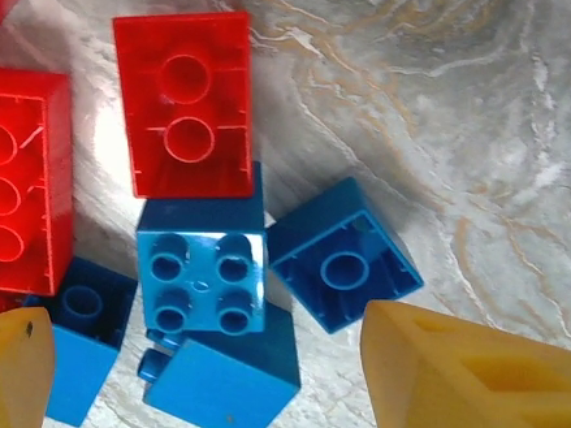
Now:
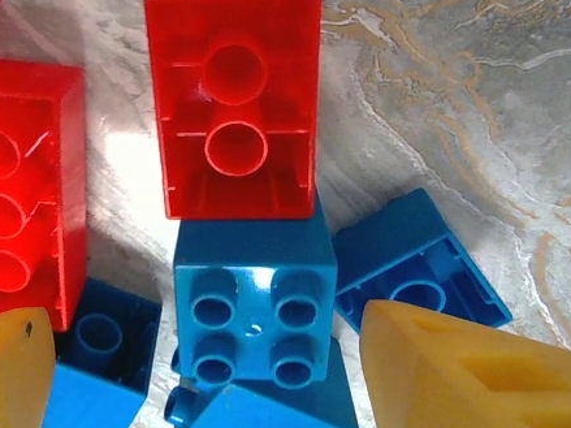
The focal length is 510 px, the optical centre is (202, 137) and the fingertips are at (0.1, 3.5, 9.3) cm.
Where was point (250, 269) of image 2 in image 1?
[198, 235]
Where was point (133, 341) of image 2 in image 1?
[111, 309]
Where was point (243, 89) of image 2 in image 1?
[193, 91]
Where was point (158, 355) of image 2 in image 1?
[132, 324]
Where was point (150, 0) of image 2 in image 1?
[116, 22]
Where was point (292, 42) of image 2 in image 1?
[229, 55]
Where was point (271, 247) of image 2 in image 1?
[216, 218]
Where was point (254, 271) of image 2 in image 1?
[201, 236]
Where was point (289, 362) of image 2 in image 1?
[230, 312]
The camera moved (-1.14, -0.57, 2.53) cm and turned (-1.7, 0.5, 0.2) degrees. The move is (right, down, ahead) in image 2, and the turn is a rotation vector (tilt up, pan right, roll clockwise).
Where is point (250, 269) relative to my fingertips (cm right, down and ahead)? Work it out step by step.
Match in image 1: (198, 235)
Lens distortion: small
Corrected for the turn = (198, 235) rotated by (1.7, -0.5, -0.2) degrees = (194, 219)
Parallax in x = 194 - 250 = -56 px
Pixels from centre = 194 - 202 = -8 px
Depth = (focal length * move right - pixels from centre * move ahead) / parallax = (510 * (-1.14) - (-8) * 2.53) / (-56) = (-581.4 - (-20.24)) / (-56) = -561.16 / (-56) = 10.0 cm
Right of the camera = (x - centre x) * depth / focal length = (250 - 202) * 10.0 / 510 = 0.9 cm
Down from the camera = (y - centre y) * depth / focal length = (269 - 137) * 10.0 / 510 = 2.6 cm
Offset = (right, down, depth) - fingertips = (0.9, 2.6, 10.0) - (0.1, 3.5, 9.3) = (0.8, -0.9, 0.7) cm
Between the fingers? maybe
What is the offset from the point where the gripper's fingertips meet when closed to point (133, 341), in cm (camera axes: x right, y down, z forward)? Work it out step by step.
Match in image 1: (111, 309)
Lens distortion: small
Corrected for the turn = (111, 309) rotated by (1.7, -0.5, -0.2) degrees = (108, 293)
Parallax in y = 293 - 341 = -48 px
Pixels from centre = 293 - 137 = 156 px
Depth = (focal length * move down - pixels from centre * move ahead) / parallax = (510 * (-0.57) - 156 * 2.53) / (-48) = (-290.7 - 394.68) / (-48) = -685.38 / (-48) = 14.3 cm
Right of the camera = (x - centre x) * depth / focal length = (133 - 202) * 14.3 / 510 = -1.9 cm
Down from the camera = (y - centre y) * depth / focal length = (341 - 137) * 14.3 / 510 = 5.7 cm
Offset = (right, down, depth) - fingertips = (-1.9, 5.7, 14.3) - (0.1, 3.5, 9.3) = (-2.0, 2.2, 5.0) cm
Between the fingers? no
